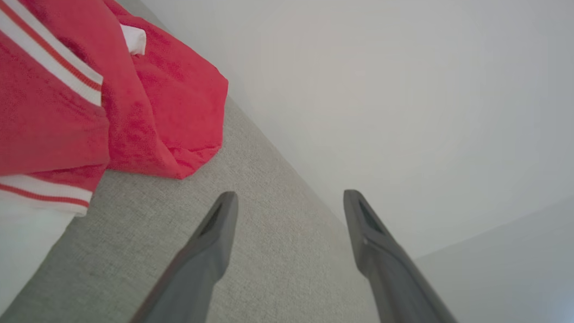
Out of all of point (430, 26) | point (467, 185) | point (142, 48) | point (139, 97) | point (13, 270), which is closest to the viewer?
point (13, 270)

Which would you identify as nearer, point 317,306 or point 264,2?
point 317,306

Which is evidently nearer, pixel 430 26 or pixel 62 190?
pixel 62 190

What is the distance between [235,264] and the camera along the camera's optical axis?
225mm

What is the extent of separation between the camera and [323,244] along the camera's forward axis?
14.09 inches

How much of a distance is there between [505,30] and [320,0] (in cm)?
34.5

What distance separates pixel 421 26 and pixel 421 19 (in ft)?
0.036

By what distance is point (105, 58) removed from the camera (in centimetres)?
15.0

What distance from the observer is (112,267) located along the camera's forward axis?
0.518 feet

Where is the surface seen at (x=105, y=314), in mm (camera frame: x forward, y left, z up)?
(146, 100, -84)

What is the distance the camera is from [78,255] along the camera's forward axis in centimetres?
14.9

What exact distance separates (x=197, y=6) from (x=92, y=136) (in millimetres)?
442

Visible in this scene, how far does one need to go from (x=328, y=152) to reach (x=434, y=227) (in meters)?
0.381

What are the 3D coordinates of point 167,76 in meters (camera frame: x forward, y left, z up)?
(0.262, 0.118, 0.084)

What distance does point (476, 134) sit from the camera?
560 millimetres

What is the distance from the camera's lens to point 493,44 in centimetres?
46.5

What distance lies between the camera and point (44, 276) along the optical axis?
0.134 metres

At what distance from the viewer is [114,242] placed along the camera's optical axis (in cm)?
16.5

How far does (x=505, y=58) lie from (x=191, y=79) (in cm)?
56.4

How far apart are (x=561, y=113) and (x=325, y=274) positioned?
24.30 inches

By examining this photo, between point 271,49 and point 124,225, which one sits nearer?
point 124,225

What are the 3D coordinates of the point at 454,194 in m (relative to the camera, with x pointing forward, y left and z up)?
(0.651, -0.421, -0.084)

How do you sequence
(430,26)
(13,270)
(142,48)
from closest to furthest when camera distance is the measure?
(13,270), (142,48), (430,26)
